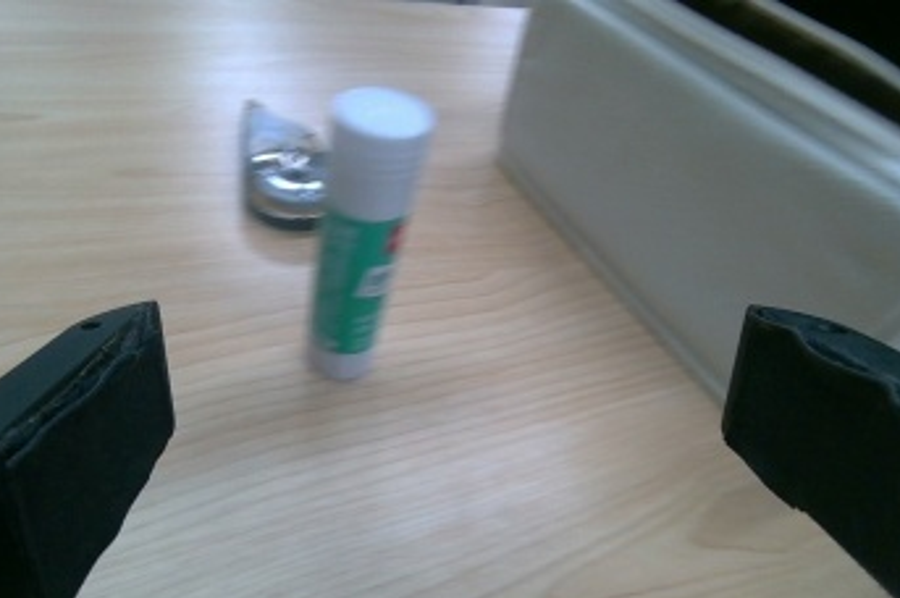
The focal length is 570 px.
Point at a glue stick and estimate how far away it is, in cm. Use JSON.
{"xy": [381, 121], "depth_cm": 14.0}
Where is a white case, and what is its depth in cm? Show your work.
Position in the image: (733, 190)
Opposite edges: (651, 326), (798, 69)
Apparent size = √((798 − 651)² + (326 − 69)²) = 296 px
Actual size ≈ 10.7 cm
Distance from the camera = focal length × actual size ÷ apparent size = 570 × 10.7 ÷ 296 = 20.6 cm
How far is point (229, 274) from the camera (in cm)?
22.8
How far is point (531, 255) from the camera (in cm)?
27.2
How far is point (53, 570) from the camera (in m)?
0.06
